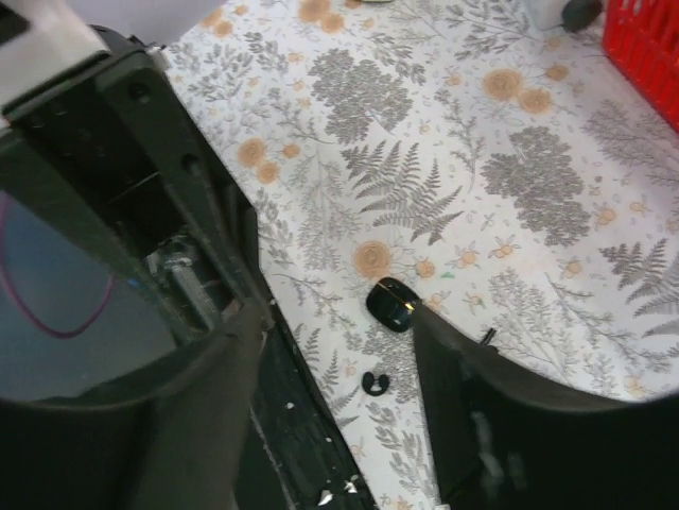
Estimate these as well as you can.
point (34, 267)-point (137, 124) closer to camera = Point (137, 124)
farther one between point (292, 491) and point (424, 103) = Point (424, 103)
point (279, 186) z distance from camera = 50.2 centimeters
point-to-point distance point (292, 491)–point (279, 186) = 33.0 centimeters
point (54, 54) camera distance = 15.6 centimeters
